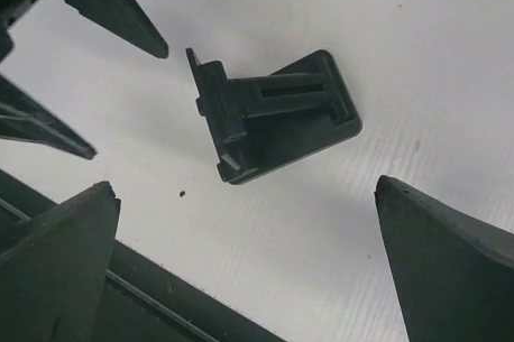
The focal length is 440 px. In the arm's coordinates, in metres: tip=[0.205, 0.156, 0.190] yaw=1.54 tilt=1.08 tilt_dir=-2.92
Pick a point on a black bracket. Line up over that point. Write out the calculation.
Black bracket: at (263, 112)
Where the gripper would land: (354, 191)
Error right in the picture: about -0.039 m
Error up in the picture: about 0.048 m
Picture right, in the arm's axes = (cos(yaw), sin(yaw)) = (cos(1.54), sin(1.54)) = (0.031, 1.000)
Picture up, in the arm's axes = (-sin(yaw), cos(yaw)) = (-1.000, 0.031)
Move = error right * picture right + error up * picture up = -0.039 * (0.031, 1.000) + 0.048 * (-1.000, 0.031) = (-0.049, -0.038) m
New position = tip + move = (0.205, 0.156) + (-0.049, -0.038) = (0.156, 0.118) m
Length of the move = sqrt((-0.049)^2 + (-0.038)^2) = 0.062 m
Lined up before moving (within 0.02 m)? 0.062 >= 0.02, so no
